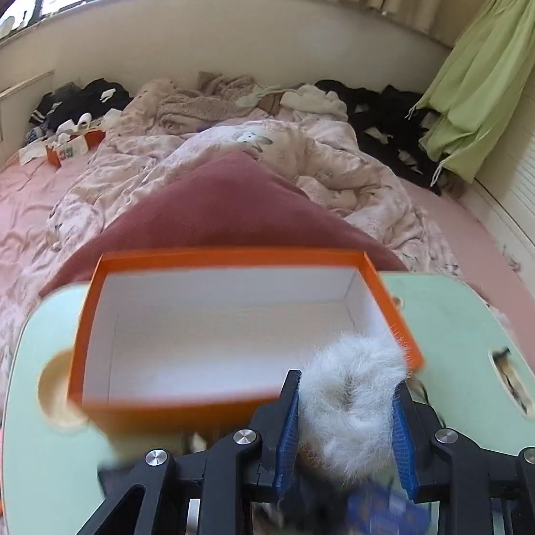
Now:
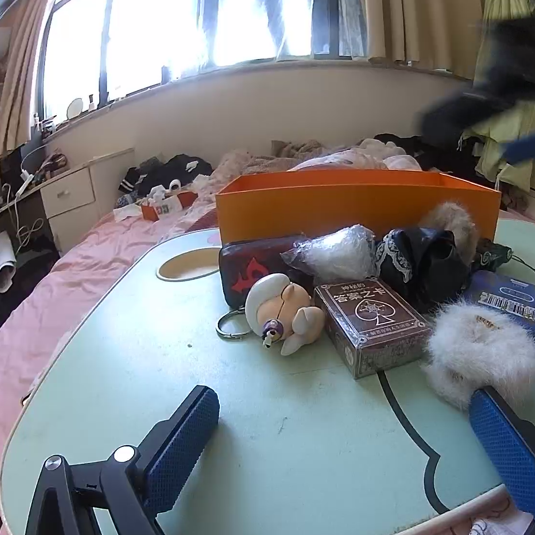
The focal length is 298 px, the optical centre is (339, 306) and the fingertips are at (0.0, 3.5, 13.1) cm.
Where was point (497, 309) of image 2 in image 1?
out of view
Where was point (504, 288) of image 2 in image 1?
[375, 520]
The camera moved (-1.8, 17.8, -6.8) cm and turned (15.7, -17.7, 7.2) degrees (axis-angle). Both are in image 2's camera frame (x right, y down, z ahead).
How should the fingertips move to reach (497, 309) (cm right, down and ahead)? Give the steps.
In image 1: out of view, so can't triangulate
Depth ≈ 14.8 cm
Right of the camera ≈ 8.7 cm
Down from the camera ≈ 0.2 cm
From the fingertips = (right, down, depth) - fingertips = (8.7, 0.2, 14.8) - (0.0, 3.5, 13.1) = (8.7, -3.3, 1.7) cm
Between the fingers? no
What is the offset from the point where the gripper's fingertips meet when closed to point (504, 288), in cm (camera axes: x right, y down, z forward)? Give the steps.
In image 1: (375, 520)
Lens distortion: too large to triangulate
Depth ≈ 16.5 cm
Right of the camera ≈ 10.3 cm
Down from the camera ≈ -1.1 cm
From the fingertips = (right, down, depth) - fingertips = (10.3, -1.1, 16.5) - (0.0, 3.5, 13.1) = (10.3, -4.6, 3.4) cm
Between the fingers? no
